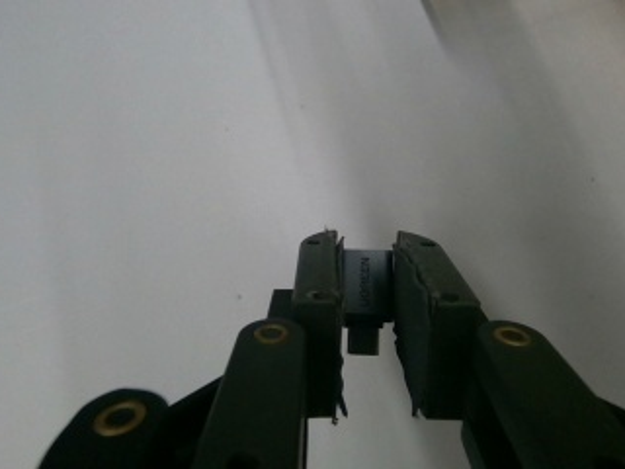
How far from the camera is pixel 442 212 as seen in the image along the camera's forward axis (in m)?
0.14

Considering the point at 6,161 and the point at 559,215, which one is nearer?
the point at 559,215

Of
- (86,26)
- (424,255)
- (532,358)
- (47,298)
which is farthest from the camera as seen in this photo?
(86,26)

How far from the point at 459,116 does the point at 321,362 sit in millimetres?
115

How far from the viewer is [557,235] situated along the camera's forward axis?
138 millimetres

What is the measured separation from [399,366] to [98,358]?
0.336 feet

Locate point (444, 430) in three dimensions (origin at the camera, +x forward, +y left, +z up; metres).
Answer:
(0.129, -0.041, -0.060)

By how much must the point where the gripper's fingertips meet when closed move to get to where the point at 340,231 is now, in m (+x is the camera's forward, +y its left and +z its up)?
(0.035, 0.002, 0.007)

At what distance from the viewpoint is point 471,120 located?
0.496 ft

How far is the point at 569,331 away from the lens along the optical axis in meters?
0.13

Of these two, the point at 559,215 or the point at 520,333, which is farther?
the point at 559,215

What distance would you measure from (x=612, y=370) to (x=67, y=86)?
0.22 metres

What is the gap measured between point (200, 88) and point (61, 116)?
58 mm

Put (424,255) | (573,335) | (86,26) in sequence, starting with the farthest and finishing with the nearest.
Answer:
(86,26)
(573,335)
(424,255)

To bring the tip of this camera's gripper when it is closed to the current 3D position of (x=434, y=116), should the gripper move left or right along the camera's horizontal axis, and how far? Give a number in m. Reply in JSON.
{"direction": "right", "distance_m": 0.033}

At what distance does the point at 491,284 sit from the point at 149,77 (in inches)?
5.95

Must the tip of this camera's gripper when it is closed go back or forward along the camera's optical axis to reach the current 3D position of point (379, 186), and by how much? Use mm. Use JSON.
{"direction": "forward", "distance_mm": 37}

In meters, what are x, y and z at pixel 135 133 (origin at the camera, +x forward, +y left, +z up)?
(0.166, 0.068, 0.039)

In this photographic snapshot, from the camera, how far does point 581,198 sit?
140 millimetres

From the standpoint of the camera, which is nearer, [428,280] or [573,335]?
[428,280]

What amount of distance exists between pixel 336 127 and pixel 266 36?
0.05 m

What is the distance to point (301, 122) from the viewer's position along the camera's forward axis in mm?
159

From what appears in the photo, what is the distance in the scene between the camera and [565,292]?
134 millimetres

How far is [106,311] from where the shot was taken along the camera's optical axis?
0.15 m

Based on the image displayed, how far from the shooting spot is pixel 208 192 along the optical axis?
157 millimetres

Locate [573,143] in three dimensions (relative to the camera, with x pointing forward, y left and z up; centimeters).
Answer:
(14.5, -9.1, 3.2)

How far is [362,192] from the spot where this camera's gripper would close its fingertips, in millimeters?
44
